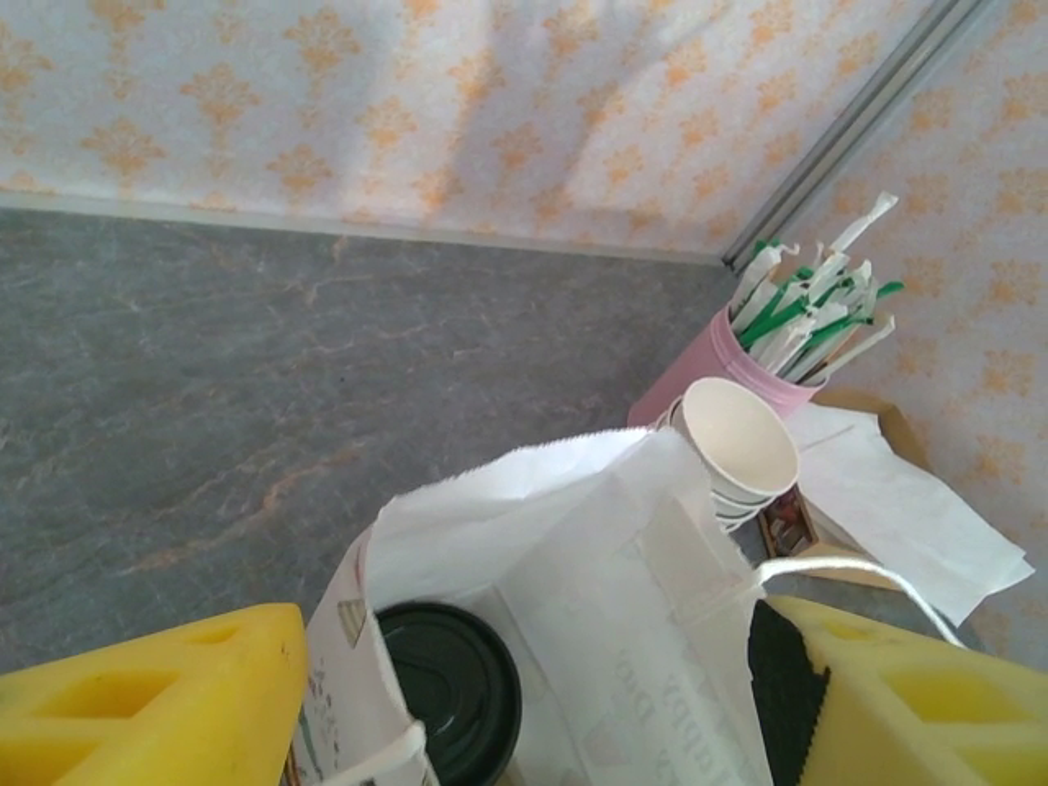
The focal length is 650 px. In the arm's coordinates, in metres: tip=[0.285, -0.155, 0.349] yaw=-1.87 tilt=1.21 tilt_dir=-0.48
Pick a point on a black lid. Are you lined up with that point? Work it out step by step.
Black lid: pixel (456, 672)
Going straight down, the gripper lands at: (394, 739)
Offset right in the picture ≈ 0.053 m
Offset up in the picture ≈ 0.056 m
Picture right, in the arm's axes = (cos(yaw), sin(yaw)) = (cos(-1.87), sin(-1.87)) = (-0.295, -0.956)
Picture up, in the arm's axes = (-sin(yaw), cos(yaw)) = (0.956, -0.295)
Move = offset right × picture right + offset up × picture up = 0.053 × (-0.295, -0.956) + 0.056 × (0.956, -0.295) = (0.038, -0.067) m
Goal = tip + move = (0.285, -0.155) + (0.038, -0.067) = (0.323, -0.222) m
Distance to move = √(0.038² + (-0.067)²) = 0.077 m
Lined up (within 0.02 m)? 0.077 ≥ 0.02, so no
